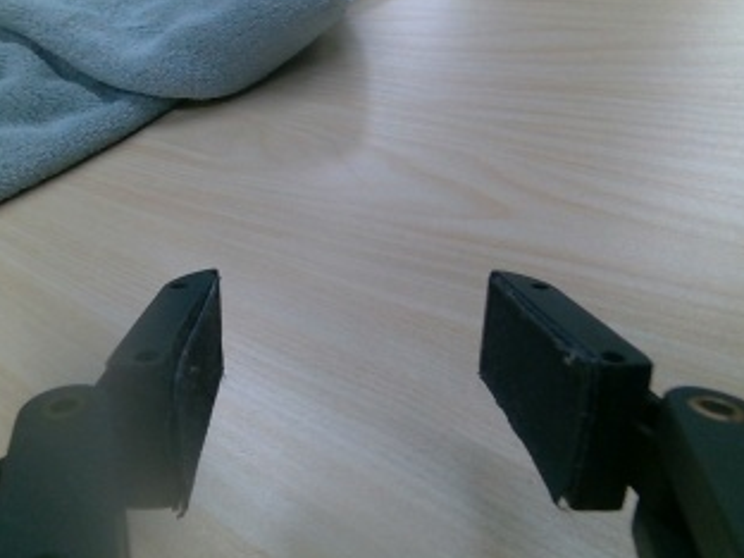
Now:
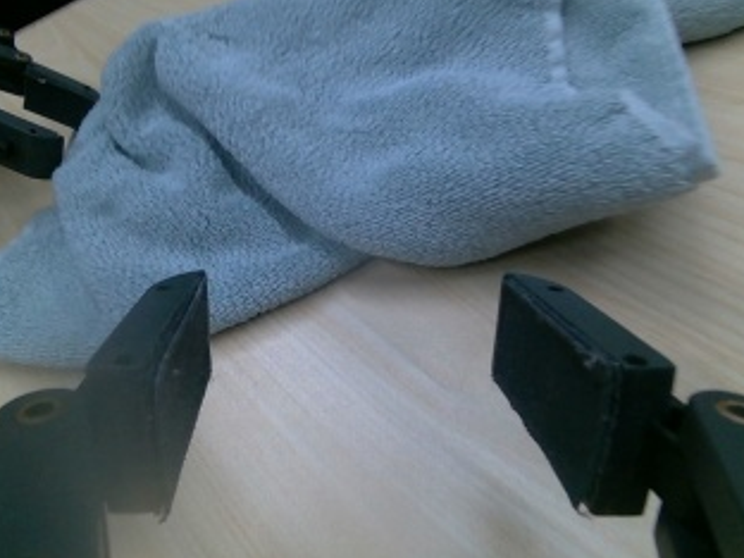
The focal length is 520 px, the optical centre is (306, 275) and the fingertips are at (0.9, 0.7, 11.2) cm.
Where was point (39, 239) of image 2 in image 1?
out of view
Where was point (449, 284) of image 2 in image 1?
[223, 111]
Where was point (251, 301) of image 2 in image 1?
[85, 143]
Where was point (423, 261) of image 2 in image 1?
[200, 94]
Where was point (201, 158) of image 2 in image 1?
[28, 58]
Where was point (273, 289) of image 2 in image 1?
[98, 134]
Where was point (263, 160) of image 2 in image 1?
[74, 47]
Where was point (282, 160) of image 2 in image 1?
[88, 44]
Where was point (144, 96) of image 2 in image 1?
out of view
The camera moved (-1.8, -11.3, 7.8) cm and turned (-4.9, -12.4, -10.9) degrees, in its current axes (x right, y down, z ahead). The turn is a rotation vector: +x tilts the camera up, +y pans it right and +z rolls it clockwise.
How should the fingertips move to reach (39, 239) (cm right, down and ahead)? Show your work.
Match in image 1: out of view, so can't triangulate
Estimated depth ~ 23.3 cm
Right of the camera = (x - centre x) * depth / focal length = (39 - 306) * 23.3 / 520 = -12.0 cm
Down from the camera = (y - centre y) * depth / focal length = (239 - 275) * 23.3 / 520 = -1.6 cm
Offset = (right, down, depth) - fingertips = (-12.0, -1.6, 23.3) - (0.9, 0.7, 11.2) = (-12.9, -2.3, 12.1) cm
Between the fingers? no
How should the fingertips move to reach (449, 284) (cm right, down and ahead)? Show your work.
Match in image 1: (223, 111)
Lens distortion: small
Corrected for the turn = (223, 111) rotated by (4.9, 12.4, 10.9) degrees = (373, 59)
Shift in y = 59 - 284 = -225 px
Pixels from centre = 59 - 275 = -216 px
Depth = (focal length * move down - pixels from centre * move ahead) / shift = (520 * (-11.3) - (-216) * 7.8) / (-225) = (-5876 - (-1684.8)) / (-225) = -4191.2 / (-225) = 18.6 cm
Right of the camera = (x - centre x) * depth / focal length = (449 - 306) * 18.6 / 520 = 5.1 cm
Down from the camera = (y - centre y) * depth / focal length = (284 - 275) * 18.6 / 520 = 0.3 cm
Offset = (right, down, depth) - fingertips = (5.1, 0.3, 18.6) - (0.9, 0.7, 11.2) = (4.2, -0.4, 7.4) cm
Between the fingers? no
